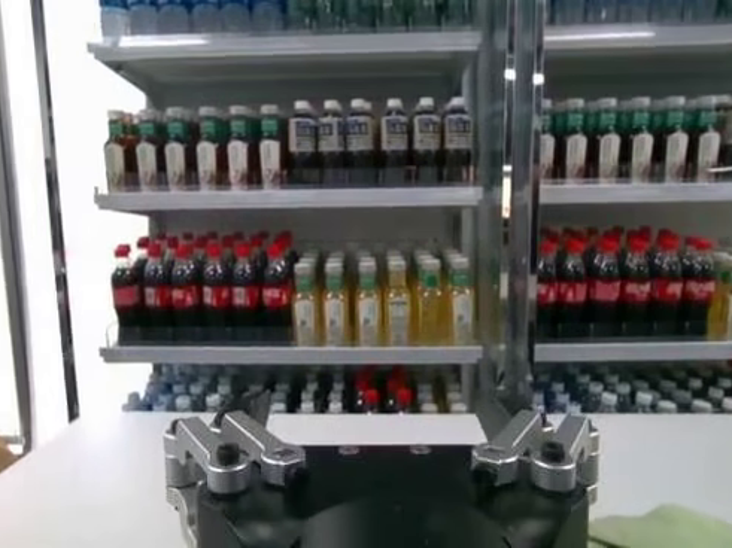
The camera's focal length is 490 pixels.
**Question:** Determine the distance from pixel (x=261, y=352) to pixel (x=546, y=67).
A. 49.5 cm
B. 100.3 cm
**Answer:** B.

**Question:** Pixel (x=546, y=67) — depth?
A. 342.8 cm
B. 77.8 cm
C. 209.1 cm
D. 127.5 cm
**Answer:** D.

**Question:** What's the distance from my viewpoint to pixel (x=261, y=352)?
A. 216.1 cm
B. 57.6 cm
C. 111.5 cm
**Answer:** C.

